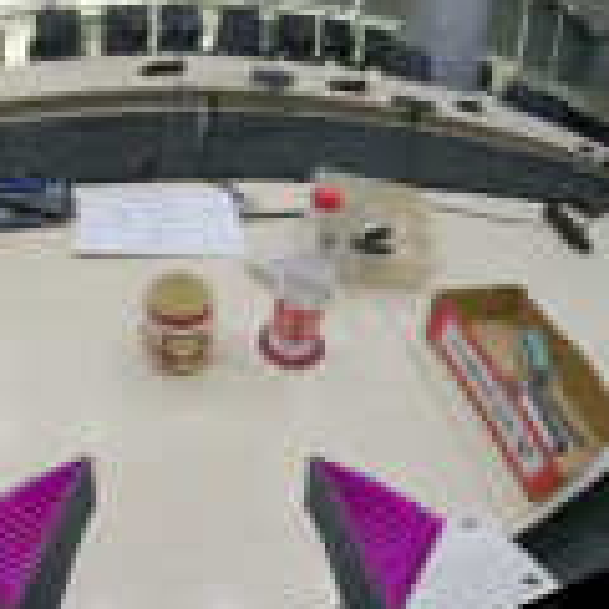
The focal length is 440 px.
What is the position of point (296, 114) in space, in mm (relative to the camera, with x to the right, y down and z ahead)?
(-4, -853, 1880)

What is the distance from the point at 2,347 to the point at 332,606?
1.616 feet

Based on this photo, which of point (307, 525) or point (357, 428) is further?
point (357, 428)

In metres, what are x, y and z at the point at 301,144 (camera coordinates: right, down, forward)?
(0.011, -0.776, 2.078)

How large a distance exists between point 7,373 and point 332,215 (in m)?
0.425

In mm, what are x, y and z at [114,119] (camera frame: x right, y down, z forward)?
(-833, -856, 1761)

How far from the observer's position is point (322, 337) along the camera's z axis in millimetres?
620

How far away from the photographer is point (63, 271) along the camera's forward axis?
0.610 m

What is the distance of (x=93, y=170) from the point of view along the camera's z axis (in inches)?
45.26

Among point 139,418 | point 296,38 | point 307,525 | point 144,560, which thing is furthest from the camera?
point 296,38

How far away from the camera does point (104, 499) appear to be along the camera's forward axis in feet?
1.208

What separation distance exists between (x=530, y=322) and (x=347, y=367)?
37.5cm

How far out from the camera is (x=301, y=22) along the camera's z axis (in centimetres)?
464.9

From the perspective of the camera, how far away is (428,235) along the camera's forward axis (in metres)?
0.760

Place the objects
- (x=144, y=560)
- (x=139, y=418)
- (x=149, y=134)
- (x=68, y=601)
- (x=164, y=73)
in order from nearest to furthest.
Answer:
1. (x=68, y=601)
2. (x=144, y=560)
3. (x=139, y=418)
4. (x=164, y=73)
5. (x=149, y=134)

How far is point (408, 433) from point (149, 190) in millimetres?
651

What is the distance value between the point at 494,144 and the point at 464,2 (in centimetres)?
227.9

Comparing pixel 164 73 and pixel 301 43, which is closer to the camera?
pixel 164 73

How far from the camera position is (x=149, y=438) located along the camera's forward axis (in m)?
0.436

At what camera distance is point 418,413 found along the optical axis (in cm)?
54.6

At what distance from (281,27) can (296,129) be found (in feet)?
11.594

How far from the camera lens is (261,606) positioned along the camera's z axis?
0.328 m

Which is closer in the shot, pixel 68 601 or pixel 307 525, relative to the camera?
pixel 68 601
